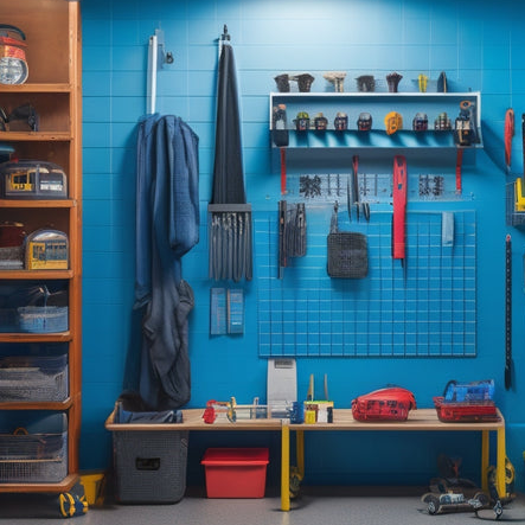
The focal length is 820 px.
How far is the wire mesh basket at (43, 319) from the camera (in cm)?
446.9
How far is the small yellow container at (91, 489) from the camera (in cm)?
453.9
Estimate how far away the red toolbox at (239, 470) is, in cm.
461.7
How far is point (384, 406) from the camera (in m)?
4.445
